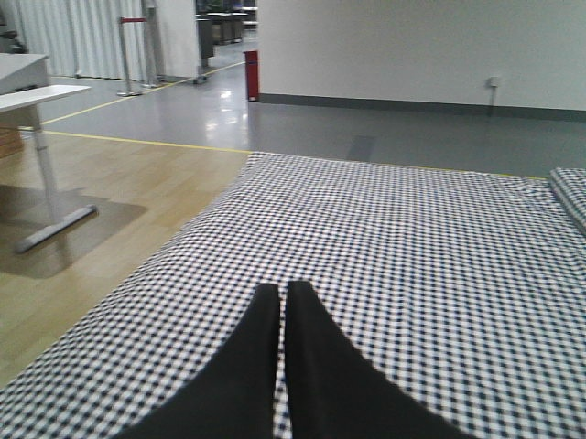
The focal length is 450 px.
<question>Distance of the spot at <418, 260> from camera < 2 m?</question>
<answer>yes</answer>
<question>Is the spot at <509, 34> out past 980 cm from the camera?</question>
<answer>no</answer>
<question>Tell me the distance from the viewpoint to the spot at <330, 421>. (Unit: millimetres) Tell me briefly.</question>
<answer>In this image, the depth of the spot at <330, 421> is roughly 61 mm.</answer>
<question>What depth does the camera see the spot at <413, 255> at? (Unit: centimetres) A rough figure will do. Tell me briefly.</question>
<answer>From the viewpoint of this photo, the spot at <413, 255> is 105 cm away.</answer>
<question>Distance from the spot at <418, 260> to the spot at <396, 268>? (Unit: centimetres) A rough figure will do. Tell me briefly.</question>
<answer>The Euclidean distance from the spot at <396, 268> to the spot at <418, 260> measures 7 cm.</answer>
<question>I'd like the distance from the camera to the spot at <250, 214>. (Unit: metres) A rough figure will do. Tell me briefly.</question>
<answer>In this image, the depth of the spot at <250, 214> is roughly 1.25 m.</answer>
